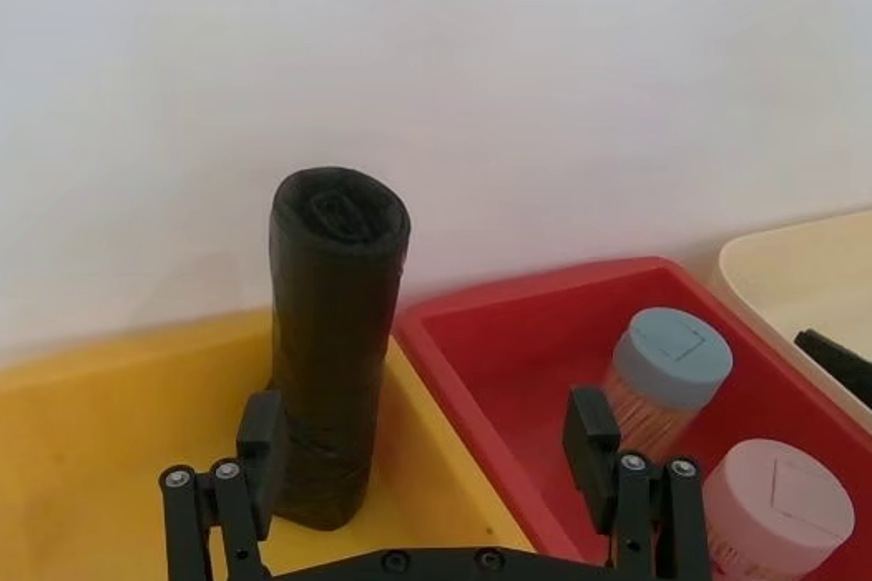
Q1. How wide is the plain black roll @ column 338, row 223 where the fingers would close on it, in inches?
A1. About 1.6 in, judging by the image.

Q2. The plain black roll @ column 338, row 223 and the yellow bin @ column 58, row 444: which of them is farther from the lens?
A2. The yellow bin is more distant.

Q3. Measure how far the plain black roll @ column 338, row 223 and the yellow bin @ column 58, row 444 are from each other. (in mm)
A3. Approximately 171 mm.

